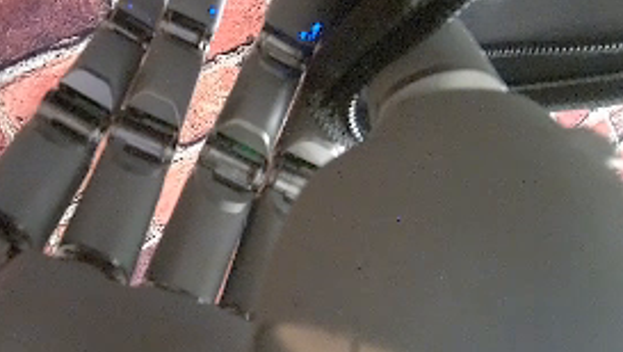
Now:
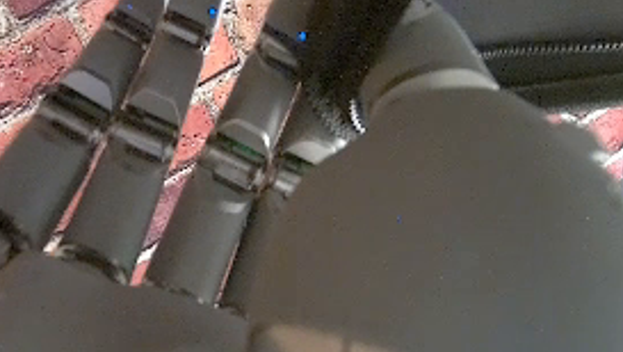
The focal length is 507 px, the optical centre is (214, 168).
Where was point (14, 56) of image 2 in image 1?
out of view
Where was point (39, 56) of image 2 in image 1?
out of view
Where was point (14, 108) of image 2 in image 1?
out of view
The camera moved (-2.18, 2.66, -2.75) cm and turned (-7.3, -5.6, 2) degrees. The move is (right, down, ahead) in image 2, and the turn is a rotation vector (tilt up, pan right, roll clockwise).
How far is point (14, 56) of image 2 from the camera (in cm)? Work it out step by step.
In image 1: out of view, so can't triangulate
Depth by eye ≈ 50.4 cm
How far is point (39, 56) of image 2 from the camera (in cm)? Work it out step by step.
In image 1: out of view, so can't triangulate
Depth by eye ≈ 51.1 cm
